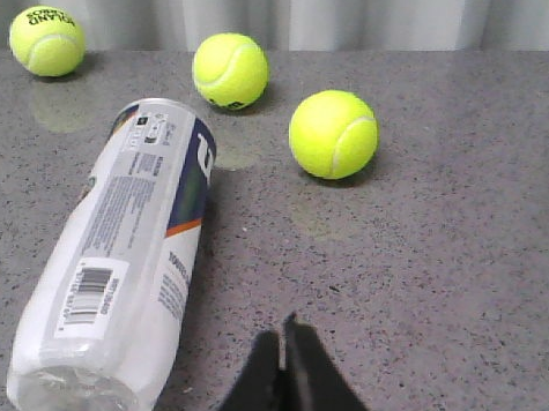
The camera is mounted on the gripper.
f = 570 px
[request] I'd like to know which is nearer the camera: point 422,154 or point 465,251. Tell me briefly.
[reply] Closer: point 465,251
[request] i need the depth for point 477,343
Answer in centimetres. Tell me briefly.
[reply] Looks like 32.2 cm.
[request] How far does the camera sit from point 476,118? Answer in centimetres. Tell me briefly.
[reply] 53.0 cm from the camera.
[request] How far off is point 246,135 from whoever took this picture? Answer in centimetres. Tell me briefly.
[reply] 50.0 cm, roughly.
